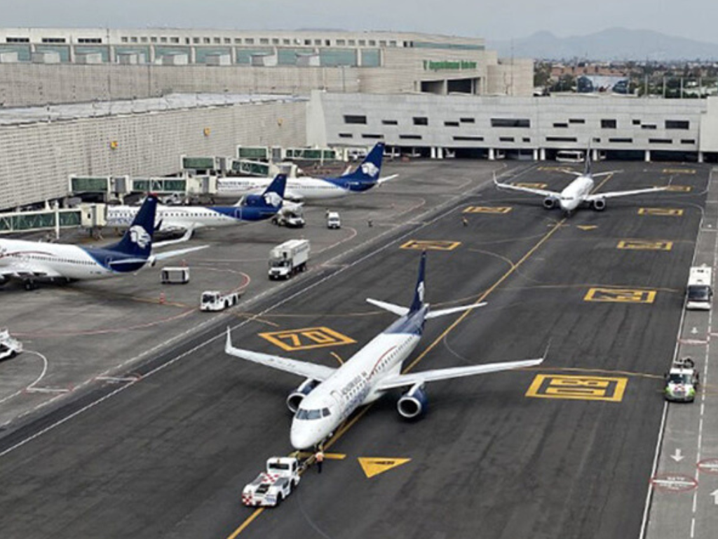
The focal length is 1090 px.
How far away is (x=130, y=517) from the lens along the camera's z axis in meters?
49.4

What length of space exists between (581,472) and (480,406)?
11561 mm

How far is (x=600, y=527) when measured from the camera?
4741cm

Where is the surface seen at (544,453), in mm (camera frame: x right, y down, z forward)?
(9680, 9573, 56649)

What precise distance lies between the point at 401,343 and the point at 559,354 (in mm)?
14295

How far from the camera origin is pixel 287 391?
67.8 m

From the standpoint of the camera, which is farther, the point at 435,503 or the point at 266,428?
the point at 266,428

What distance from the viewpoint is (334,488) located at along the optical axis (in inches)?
2060

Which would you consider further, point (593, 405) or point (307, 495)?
point (593, 405)

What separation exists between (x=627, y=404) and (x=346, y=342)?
75.4 feet

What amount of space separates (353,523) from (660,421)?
2161 centimetres

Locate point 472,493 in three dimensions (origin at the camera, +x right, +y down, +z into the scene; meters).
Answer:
(5.37, 10.59, 51.54)

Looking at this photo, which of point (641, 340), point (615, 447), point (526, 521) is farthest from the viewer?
point (641, 340)

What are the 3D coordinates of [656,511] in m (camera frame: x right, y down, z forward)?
(13.43, 10.91, 48.86)

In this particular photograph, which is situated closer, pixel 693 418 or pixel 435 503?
pixel 435 503

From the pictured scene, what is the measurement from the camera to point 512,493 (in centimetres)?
5152

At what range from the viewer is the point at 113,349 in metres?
78.3

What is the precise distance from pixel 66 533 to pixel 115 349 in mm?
31419

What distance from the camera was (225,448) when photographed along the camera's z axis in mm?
58040

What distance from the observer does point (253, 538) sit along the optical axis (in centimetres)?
4694

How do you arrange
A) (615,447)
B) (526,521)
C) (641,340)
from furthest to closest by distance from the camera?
(641,340) → (615,447) → (526,521)

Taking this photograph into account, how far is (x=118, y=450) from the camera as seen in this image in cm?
5812

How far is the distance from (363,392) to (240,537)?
15.6m
